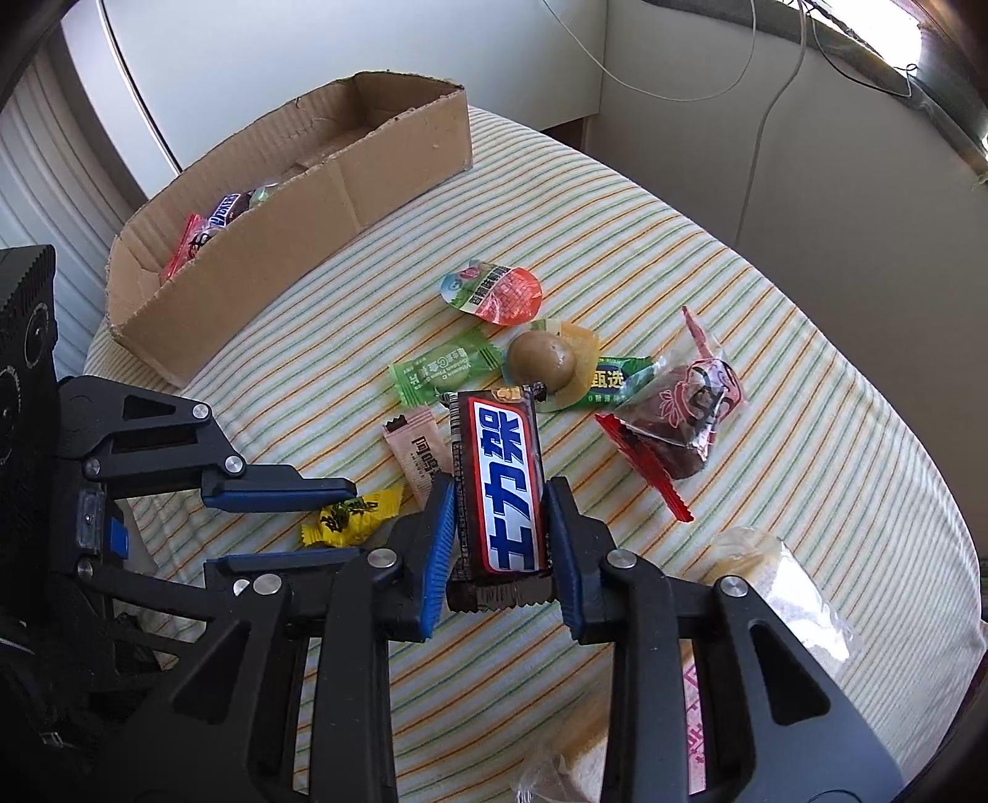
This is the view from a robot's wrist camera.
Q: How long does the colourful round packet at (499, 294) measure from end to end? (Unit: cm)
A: 4.6
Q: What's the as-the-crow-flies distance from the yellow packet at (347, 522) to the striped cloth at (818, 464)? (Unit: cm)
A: 20.8
